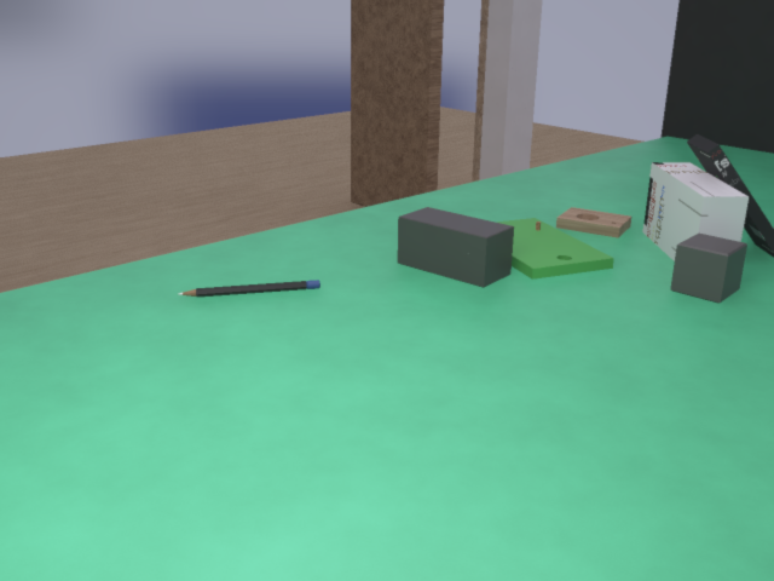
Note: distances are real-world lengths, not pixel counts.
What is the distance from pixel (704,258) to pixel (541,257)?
146mm
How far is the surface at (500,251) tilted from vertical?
0°
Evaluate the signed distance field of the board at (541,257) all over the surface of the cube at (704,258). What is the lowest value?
65mm
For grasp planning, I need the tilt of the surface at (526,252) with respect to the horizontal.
0°
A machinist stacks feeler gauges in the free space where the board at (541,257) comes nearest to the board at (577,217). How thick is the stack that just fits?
21mm
